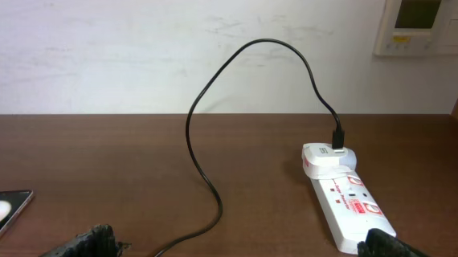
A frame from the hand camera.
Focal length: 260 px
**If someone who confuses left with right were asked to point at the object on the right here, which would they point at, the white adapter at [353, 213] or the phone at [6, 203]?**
the phone

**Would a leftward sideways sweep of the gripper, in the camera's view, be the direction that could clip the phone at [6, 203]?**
yes

